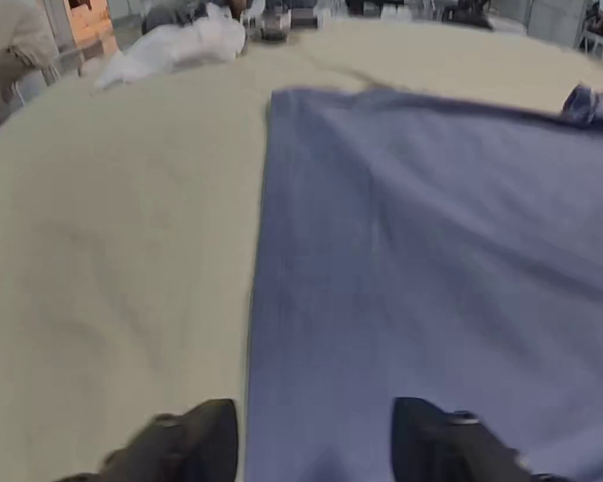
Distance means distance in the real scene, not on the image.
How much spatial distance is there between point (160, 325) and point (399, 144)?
0.883 ft

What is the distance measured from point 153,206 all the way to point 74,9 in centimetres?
791.0

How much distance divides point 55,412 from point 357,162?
0.997 feet

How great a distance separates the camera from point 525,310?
183mm

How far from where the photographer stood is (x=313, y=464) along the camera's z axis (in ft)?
0.44

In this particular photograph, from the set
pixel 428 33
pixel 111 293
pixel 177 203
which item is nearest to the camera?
pixel 111 293

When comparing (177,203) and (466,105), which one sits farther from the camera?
(466,105)

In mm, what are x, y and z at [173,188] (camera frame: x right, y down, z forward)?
(-117, -49, 289)

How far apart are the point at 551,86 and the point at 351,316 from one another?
0.65m

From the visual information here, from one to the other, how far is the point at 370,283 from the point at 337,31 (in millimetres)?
748

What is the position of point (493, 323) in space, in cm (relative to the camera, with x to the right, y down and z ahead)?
(11.9, 5.1, 18.0)

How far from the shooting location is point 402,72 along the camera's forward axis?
1.550 ft

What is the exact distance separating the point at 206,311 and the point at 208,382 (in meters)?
0.05

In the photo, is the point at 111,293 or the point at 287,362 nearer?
the point at 287,362

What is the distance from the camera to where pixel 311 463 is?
136 mm

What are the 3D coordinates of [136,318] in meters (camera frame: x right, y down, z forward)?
(-0.108, 0.050, 0.196)

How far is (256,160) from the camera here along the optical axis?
0.31 m

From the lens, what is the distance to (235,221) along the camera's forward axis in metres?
0.25

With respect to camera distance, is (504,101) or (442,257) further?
(504,101)

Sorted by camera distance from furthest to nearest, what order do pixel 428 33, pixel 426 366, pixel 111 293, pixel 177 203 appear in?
pixel 428 33, pixel 177 203, pixel 111 293, pixel 426 366

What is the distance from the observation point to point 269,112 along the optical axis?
381 mm

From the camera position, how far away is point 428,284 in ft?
0.67

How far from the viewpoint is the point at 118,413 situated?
15.3cm
